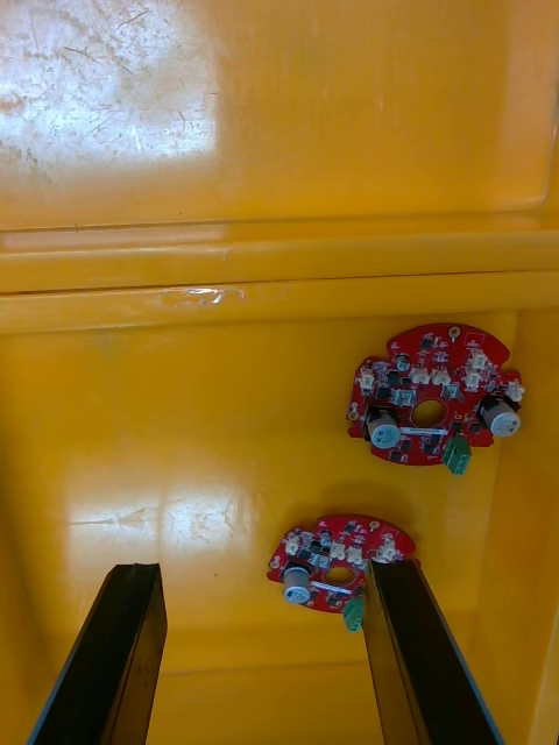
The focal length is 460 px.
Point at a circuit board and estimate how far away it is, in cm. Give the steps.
Location: (457, 370)
Endpoints: (351, 421), (501, 369)
Size in pixels = √((501 − 351)² + (421 − 369)²) = 159 px
Real size ≈ 8.4 cm
Distance = focal length × real size ÷ size in pixels = 460 × 8.4 ÷ 159 = 24.3 cm
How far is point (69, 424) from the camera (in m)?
0.259
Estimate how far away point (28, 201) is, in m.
0.220
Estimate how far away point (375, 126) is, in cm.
21.4
